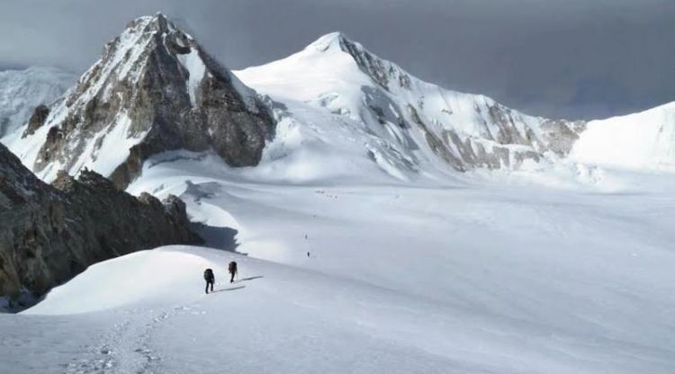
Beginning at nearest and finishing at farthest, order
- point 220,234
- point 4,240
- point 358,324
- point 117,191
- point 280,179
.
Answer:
point 358,324 → point 4,240 → point 117,191 → point 220,234 → point 280,179

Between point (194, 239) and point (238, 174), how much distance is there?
1563 inches

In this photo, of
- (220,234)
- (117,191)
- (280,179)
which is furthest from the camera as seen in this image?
(280,179)

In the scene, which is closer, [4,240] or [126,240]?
[4,240]

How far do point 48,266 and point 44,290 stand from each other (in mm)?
1315

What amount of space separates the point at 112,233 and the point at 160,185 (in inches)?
1111

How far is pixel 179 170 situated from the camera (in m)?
71.1

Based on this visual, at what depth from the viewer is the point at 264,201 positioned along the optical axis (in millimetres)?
53969

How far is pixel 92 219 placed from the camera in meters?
30.7

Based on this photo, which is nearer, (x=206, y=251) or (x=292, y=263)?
(x=206, y=251)

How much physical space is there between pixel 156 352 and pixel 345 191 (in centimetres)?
5298

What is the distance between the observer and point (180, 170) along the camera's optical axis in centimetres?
7119

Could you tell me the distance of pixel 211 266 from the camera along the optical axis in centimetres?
2145

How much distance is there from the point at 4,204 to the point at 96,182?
10019mm

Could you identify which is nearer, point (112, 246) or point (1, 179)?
point (1, 179)

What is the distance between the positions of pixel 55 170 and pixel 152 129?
49.7 feet

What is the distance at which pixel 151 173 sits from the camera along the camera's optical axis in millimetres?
67688

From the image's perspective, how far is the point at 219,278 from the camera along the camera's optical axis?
20.4 metres

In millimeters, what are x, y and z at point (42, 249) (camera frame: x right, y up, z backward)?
(-12348, -2620, -24938)

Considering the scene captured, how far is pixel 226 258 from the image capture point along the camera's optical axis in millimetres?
23453

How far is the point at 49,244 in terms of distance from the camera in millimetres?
25609

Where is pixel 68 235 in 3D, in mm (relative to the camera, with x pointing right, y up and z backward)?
(-12361, -2216, -27391)

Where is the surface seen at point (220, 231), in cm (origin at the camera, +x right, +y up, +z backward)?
(-848, -322, -4300)
